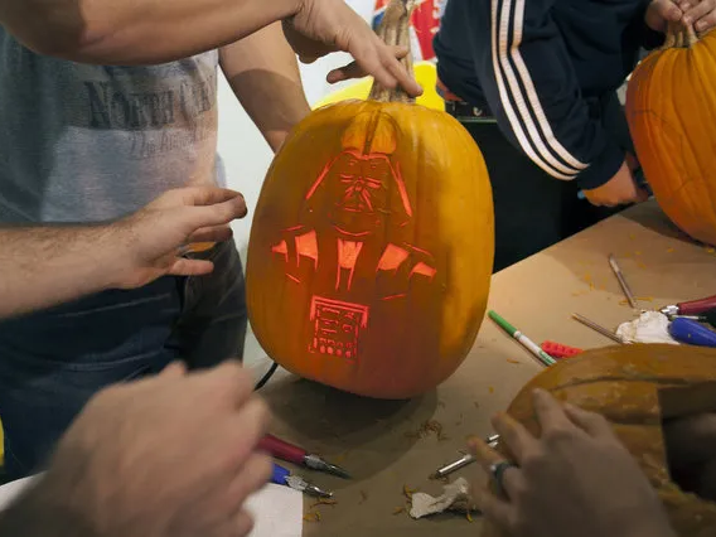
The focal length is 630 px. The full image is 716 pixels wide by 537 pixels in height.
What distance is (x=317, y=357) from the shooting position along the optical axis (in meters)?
0.88

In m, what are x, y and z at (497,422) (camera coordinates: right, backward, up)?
(0.12, -0.56, -0.14)

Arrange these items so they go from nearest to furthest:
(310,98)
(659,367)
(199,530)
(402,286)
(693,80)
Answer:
(199,530)
(659,367)
(402,286)
(693,80)
(310,98)

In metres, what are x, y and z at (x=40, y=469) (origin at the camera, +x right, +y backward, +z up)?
(-0.24, -0.47, -0.15)

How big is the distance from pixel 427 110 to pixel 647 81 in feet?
2.17

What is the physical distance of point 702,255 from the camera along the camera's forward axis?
1339 millimetres

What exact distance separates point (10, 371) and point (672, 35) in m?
1.39

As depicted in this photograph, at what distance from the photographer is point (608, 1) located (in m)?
1.40

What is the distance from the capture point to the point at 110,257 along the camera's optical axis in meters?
0.81

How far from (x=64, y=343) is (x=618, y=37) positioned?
1316mm

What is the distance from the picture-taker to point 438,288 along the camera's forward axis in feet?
2.75

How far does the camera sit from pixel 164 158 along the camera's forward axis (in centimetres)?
97

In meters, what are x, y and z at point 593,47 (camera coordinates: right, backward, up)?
(0.54, -1.45, 0.51)

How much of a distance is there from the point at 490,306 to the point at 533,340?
5.1 inches

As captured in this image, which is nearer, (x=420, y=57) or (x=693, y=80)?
(x=693, y=80)

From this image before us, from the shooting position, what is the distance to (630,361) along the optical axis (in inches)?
25.8

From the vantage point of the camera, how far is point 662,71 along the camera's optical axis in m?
1.27

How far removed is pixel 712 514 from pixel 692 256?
3.21 feet

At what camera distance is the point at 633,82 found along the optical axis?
4.44ft

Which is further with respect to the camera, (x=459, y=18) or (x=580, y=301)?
(x=459, y=18)

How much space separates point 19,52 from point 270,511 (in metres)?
0.67

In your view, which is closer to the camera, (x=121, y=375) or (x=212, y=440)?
(x=212, y=440)

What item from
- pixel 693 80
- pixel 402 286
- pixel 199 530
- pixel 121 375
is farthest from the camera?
pixel 693 80
